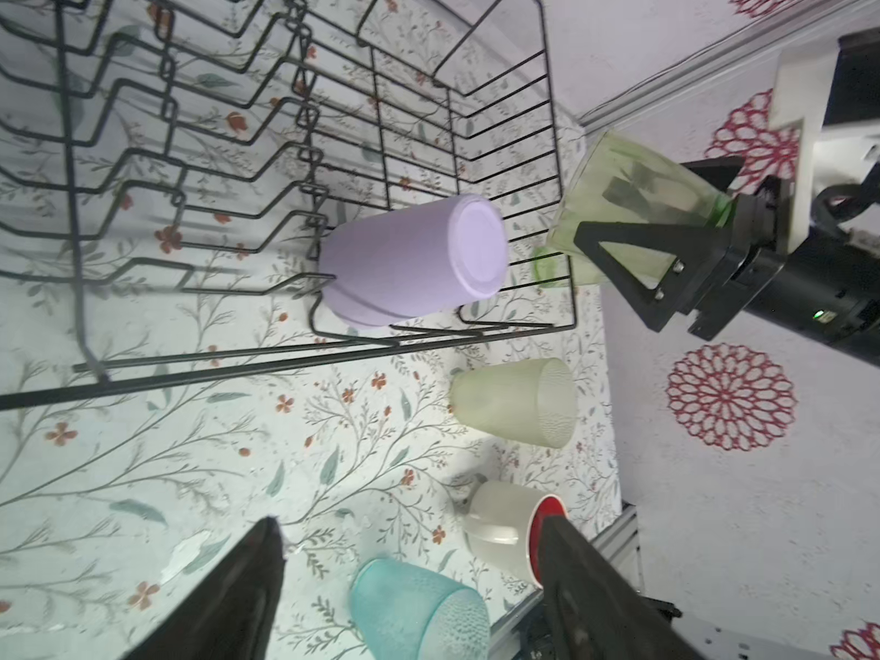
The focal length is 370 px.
Input: If the end effector wanted to touch the dish rack seen at (390, 129), how should it shift along each of its own axes? No need to be exact. Write numbers in words.
Output: Left by two centimetres, then up by nine centimetres, then forward by thirty-eight centimetres
Input: If the end effector wanted to touch the lilac tumbler seen at (419, 259), how should it shift along each of its own axes? No need to be exact. Write numbers in words.
Output: Right by zero centimetres, then up by two centimetres, then forward by sixteen centimetres
Input: How far must I translate sideways so my jaws align with the cream mug seen at (507, 514)? No need to be exact. Write numbers in words.
Output: Right by ten centimetres
Input: To center the gripper on the frosted pale-green tumbler seen at (515, 400), go left or right?
Output: Right
